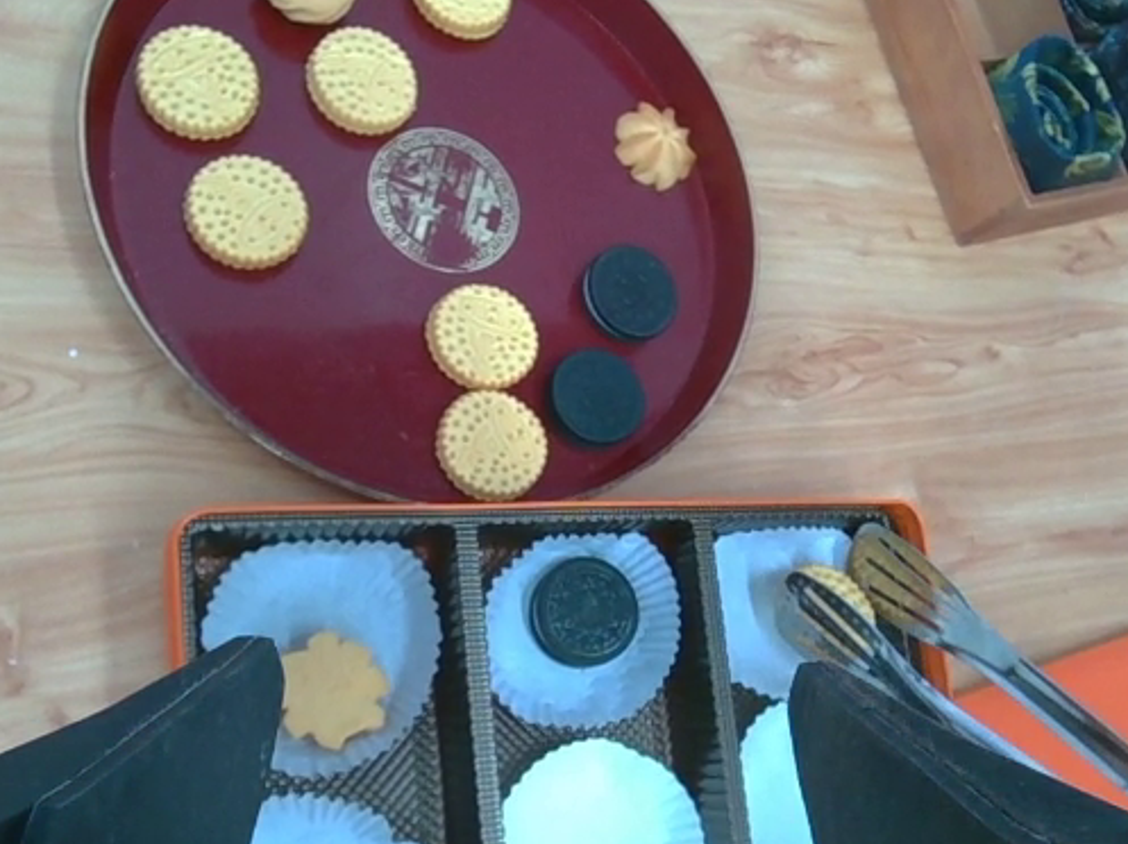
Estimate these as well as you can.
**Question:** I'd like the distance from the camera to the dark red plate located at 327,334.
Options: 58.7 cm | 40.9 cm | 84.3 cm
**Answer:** 40.9 cm

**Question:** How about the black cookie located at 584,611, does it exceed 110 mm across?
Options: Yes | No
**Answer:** No

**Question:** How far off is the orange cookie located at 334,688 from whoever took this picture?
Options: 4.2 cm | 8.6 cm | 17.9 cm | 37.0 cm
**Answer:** 37.0 cm

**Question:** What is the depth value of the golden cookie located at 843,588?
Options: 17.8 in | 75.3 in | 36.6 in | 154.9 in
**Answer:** 17.8 in

